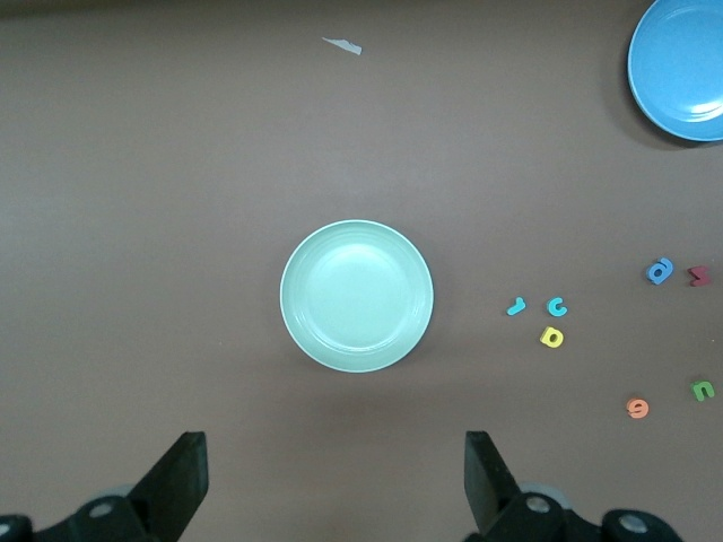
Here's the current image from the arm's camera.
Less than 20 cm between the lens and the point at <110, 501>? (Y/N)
Y
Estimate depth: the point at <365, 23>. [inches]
Looks like 22 in.
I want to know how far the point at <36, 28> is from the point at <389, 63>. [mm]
About 470 mm apart.
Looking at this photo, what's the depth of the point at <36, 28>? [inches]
Somewhere near 23 in.
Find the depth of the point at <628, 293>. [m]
About 0.58 m from the camera.
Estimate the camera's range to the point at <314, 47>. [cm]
Its depth is about 57 cm.
